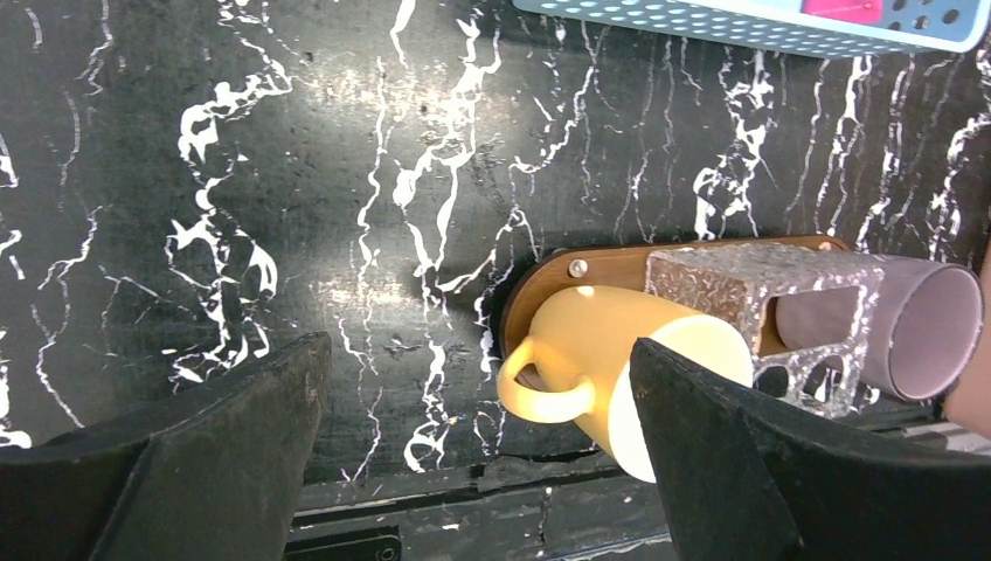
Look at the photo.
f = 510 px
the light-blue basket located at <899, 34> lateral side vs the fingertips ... right
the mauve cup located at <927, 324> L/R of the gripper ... right
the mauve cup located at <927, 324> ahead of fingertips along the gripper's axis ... 12 cm
